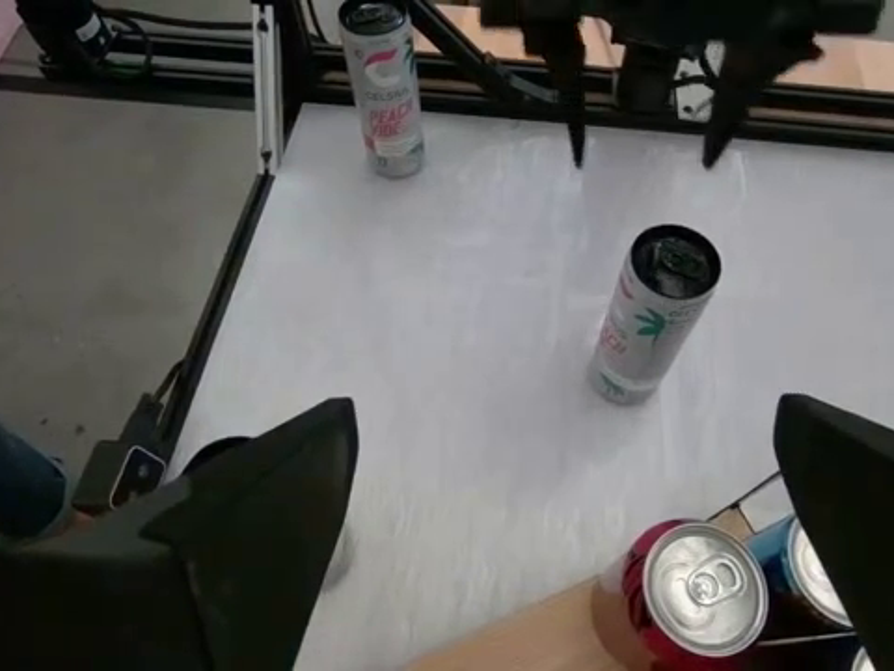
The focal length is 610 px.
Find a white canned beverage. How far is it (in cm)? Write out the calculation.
Pixel: (669, 276)
Opposite edges: (613, 296), (688, 333)
Size in the image = √((688 − 613)² + (333 − 296)²) = 84 px
Real size ≈ 5.2 cm
Distance from the camera = focal length × real size / size in the image = 610 × 5.2 / 84 = 37.8 cm
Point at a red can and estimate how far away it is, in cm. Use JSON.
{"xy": [682, 589], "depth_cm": 26.2}
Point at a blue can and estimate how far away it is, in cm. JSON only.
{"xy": [805, 614], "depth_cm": 25.6}
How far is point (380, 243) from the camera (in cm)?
55.9
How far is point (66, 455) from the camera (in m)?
1.272
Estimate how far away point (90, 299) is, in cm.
147.1
